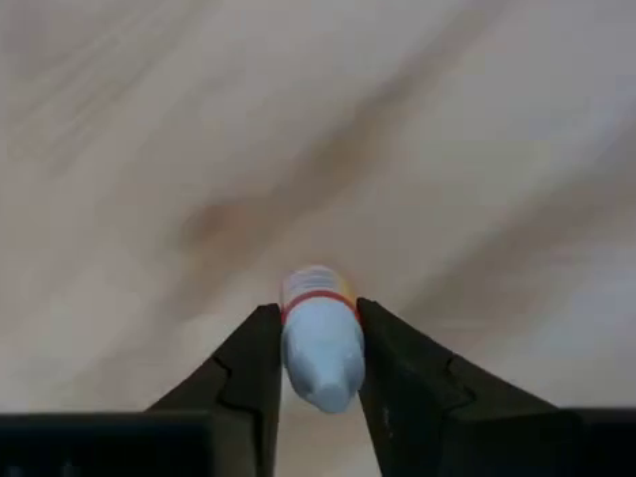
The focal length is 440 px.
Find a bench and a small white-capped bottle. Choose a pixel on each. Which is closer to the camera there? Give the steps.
Bench: at (105, 150), depth ≈ 13.6 cm
Small white-capped bottle: at (318, 333), depth ≈ 8.2 cm
Comparison: 8.2 < 13.6
Closer to the camera: small white-capped bottle
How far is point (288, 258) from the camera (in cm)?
13.5
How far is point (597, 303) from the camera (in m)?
0.123
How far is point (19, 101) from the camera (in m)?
0.137
